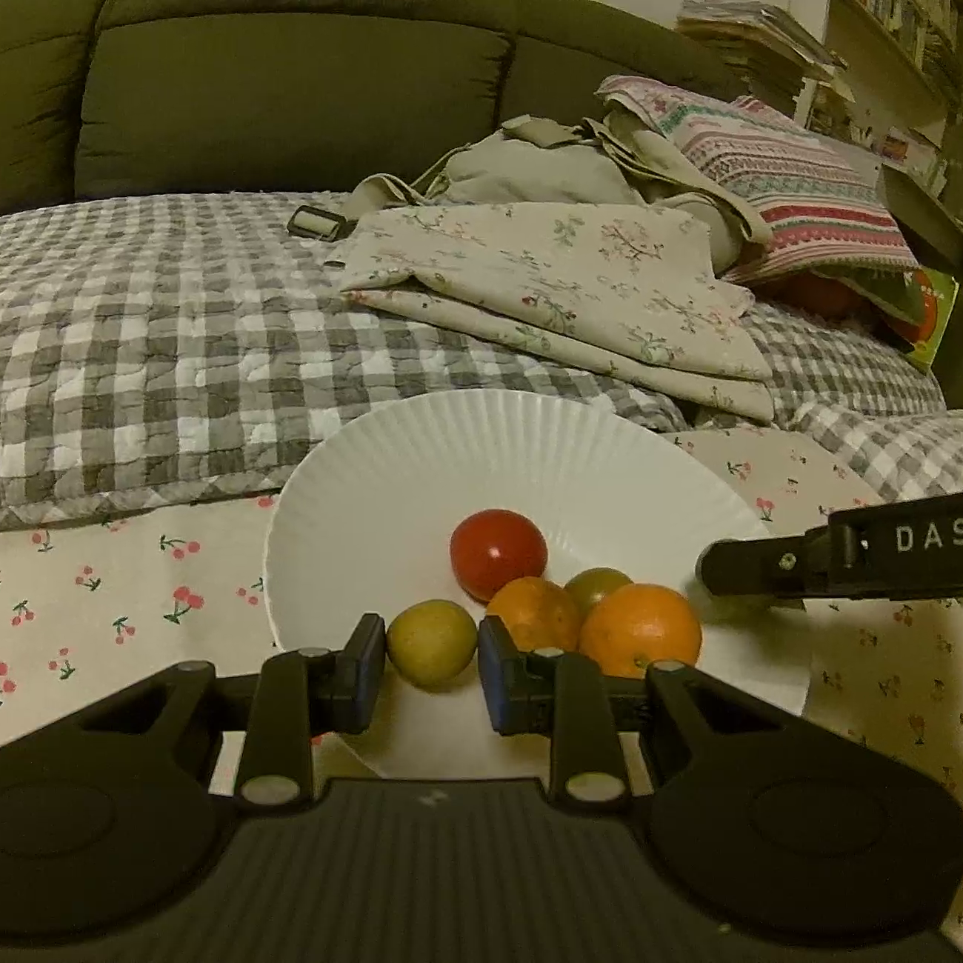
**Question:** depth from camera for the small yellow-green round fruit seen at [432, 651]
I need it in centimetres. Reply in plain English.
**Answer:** Looking through the camera, the small yellow-green round fruit seen at [432, 651] is about 14.8 cm away.

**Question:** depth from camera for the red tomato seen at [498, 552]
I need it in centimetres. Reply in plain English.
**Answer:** Looking through the camera, the red tomato seen at [498, 552] is about 20.2 cm away.

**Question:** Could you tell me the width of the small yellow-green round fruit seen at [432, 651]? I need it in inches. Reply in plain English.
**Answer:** From the image, the width of the small yellow-green round fruit seen at [432, 651] is estimated at 1.0 in.

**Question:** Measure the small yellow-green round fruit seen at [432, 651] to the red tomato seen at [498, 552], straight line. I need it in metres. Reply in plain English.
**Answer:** The direct distance between the small yellow-green round fruit seen at [432, 651] and the red tomato seen at [498, 552] works out to 0.063 m.

